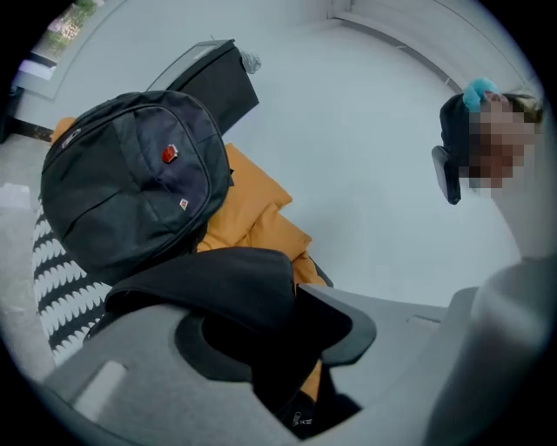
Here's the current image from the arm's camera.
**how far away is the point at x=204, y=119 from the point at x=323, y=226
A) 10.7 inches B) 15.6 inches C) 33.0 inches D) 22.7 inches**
D

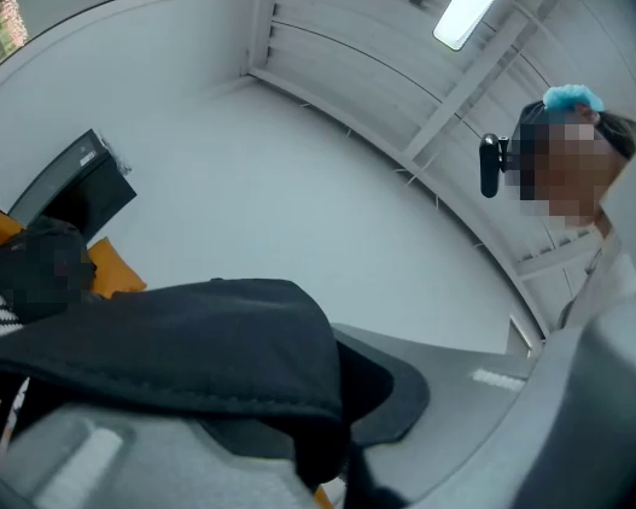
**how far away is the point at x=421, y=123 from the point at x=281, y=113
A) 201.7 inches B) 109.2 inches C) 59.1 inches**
C

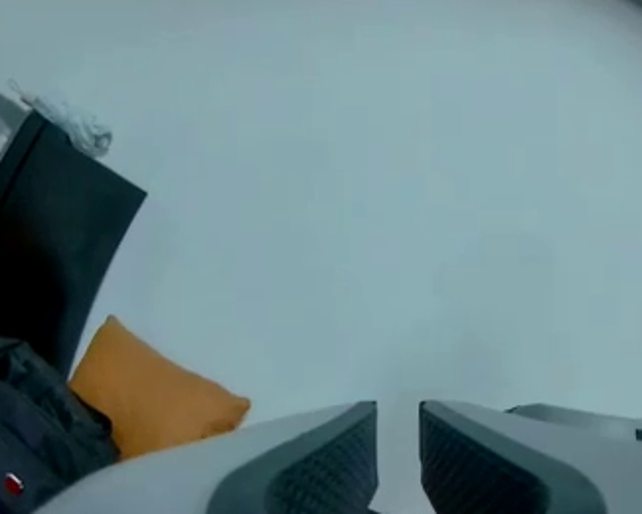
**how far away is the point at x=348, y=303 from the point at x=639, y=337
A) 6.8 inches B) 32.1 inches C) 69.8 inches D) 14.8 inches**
B

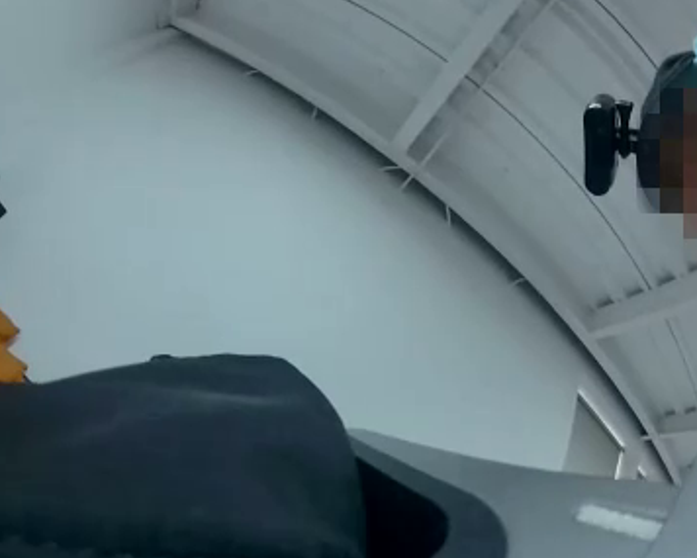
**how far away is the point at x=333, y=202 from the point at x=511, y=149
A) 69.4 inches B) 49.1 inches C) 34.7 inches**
B

